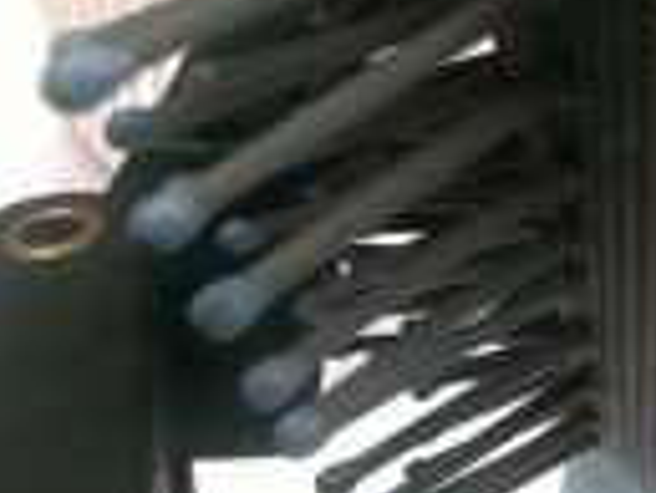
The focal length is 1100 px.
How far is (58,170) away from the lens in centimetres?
31.6

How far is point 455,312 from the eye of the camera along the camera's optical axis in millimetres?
81

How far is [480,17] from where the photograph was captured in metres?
0.07

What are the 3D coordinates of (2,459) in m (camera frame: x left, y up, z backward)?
(0.017, -0.011, -0.064)

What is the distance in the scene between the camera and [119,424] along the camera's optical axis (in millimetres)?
66

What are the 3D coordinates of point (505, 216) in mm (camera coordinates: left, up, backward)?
(-13, 2, -77)

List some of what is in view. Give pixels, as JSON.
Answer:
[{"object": "bristles", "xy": [88, 63]}]

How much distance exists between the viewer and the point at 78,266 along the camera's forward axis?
0.08m

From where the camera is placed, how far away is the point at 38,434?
66mm

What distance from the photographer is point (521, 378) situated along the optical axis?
0.287ft

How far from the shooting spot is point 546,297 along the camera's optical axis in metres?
0.08
